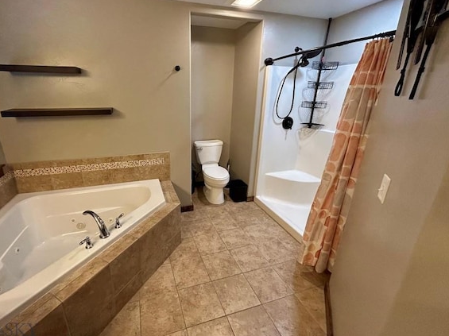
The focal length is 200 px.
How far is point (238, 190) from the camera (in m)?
2.84
